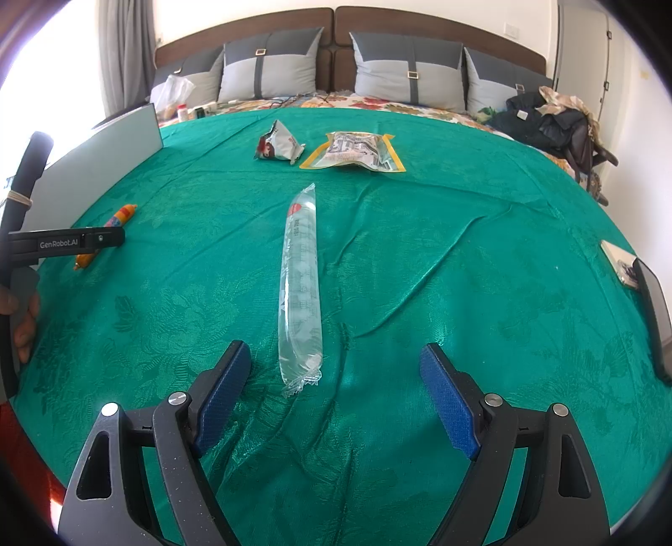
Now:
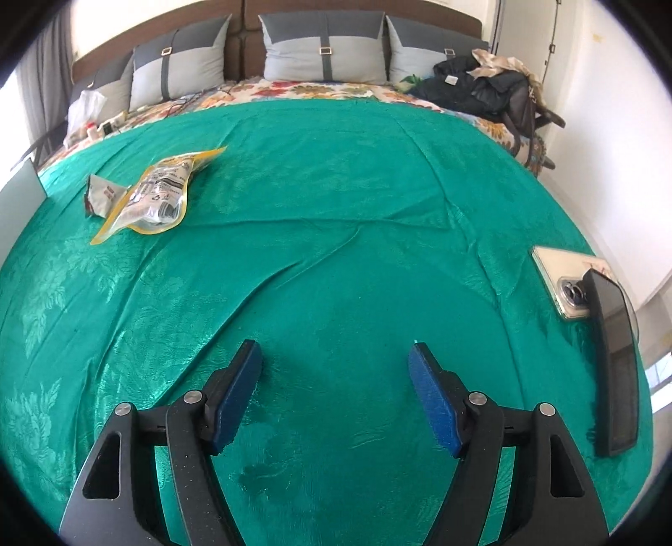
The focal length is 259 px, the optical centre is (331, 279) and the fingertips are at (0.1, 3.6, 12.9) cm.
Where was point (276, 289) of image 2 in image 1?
[478, 227]
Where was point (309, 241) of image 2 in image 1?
[486, 206]
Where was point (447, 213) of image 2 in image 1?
[551, 211]
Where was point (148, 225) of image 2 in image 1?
[368, 168]
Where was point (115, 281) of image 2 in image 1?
[334, 200]
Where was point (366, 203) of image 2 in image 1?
[506, 194]
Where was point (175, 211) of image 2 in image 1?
[385, 165]
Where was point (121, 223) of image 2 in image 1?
[329, 162]
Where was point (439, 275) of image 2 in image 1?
[557, 239]
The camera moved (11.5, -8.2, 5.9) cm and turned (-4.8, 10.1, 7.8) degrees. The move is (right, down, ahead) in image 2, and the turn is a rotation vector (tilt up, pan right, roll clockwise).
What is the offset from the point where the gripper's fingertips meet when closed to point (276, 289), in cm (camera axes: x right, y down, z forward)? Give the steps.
Same point in image 1: (478, 227)
Lens distortion: too large to triangulate
Estimated depth ≈ 14.5 cm
Right of the camera = (x - centre x) · depth / focal length = (276 - 331) · 14.5 / 259 = -3.1 cm
Down from the camera = (y - centre y) · depth / focal length = (289 - 279) · 14.5 / 259 = 0.6 cm
From the fingertips = (right, down, depth) - fingertips = (-3.1, 0.6, 14.5) - (0.1, 3.6, 12.9) = (-3.2, -3.0, 1.6) cm
Between the fingers? no
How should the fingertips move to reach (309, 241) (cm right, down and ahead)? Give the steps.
Same point in image 1: (486, 206)
Lens distortion: too large to triangulate
Estimated depth ≈ 16.9 cm
Right of the camera = (x - centre x) · depth / focal length = (309 - 331) · 16.9 / 259 = -1.4 cm
Down from the camera = (y - centre y) · depth / focal length = (241 - 279) · 16.9 / 259 = -2.5 cm
From the fingertips = (right, down, depth) - fingertips = (-1.4, -2.5, 16.9) - (0.1, 3.6, 12.9) = (-1.5, -6.1, 4.0) cm
Between the fingers? no
